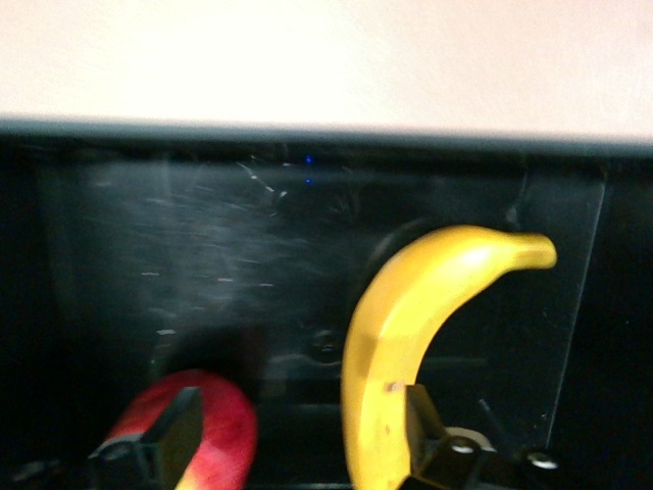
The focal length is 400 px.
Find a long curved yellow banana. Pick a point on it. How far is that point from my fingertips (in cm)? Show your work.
Where the fingertips would meet: at (304, 399), depth ≈ 16.4 cm
Long curved yellow banana: at (445, 267), depth ≈ 19.4 cm
Forward = object depth - fingertip depth = 19.4 - 16.4 = 3.0 cm
Right of the fingertips ≈ 6.7 cm
Down from the fingertips ≈ -5.3 cm
Distance = √(forward² + right² + down²) = √(3.0² + 6.7² + (-5.3)²) = 9.1 cm
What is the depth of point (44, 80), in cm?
19.1
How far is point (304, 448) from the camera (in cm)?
25.1
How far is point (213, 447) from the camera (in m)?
0.183
